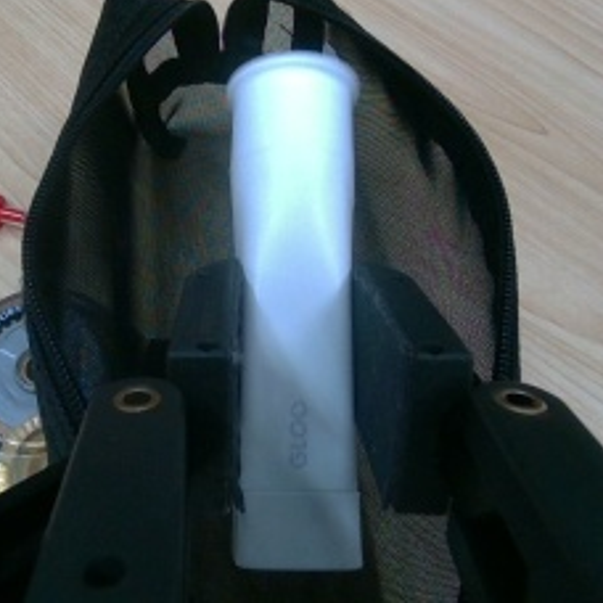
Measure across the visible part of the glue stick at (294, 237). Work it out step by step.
True size ≈ 9.6 cm
Endpoints: (293, 51), (296, 569)
Size in pixels = sqrt((296 - 293)^2 + (569 - 51)^2) = 518 px
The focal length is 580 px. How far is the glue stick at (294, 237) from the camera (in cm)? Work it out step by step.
Distance from the camera = focal length * true size / size in pixels = 580 * 9.6 / 518 = 10.7 cm
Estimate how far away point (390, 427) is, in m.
0.08
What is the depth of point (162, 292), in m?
0.18
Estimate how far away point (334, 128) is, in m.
0.11
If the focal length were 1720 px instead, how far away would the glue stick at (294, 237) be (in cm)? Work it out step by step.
Distance from the camera = focal length * true size / size in pixels = 1720 * 9.6 / 518 = 31.9 cm
